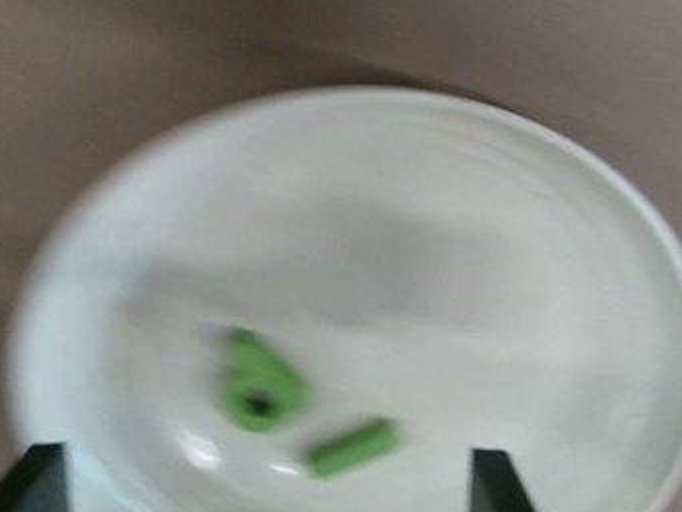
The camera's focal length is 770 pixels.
the beige plate at (641, 250) distance to camera (meters) = 0.212
the spot at pixel (473, 114) z-depth (meters) = 0.191
measured distance the spot at pixel (18, 18) to the beige plate at (641, 250) (meters) = 0.178
straight-line distance the spot at pixel (2, 455) to the spot at pixel (473, 114) (meters) = 0.196
the spot at pixel (18, 18) camera range (meters) = 0.196
Euclidean distance the spot at pixel (425, 363) to the spot at pixel (385, 457) (meters) = 0.038
depth at the spot at pixel (425, 363) (meters) = 0.245
distance camera to the spot at pixel (2, 455) (meters) = 0.267
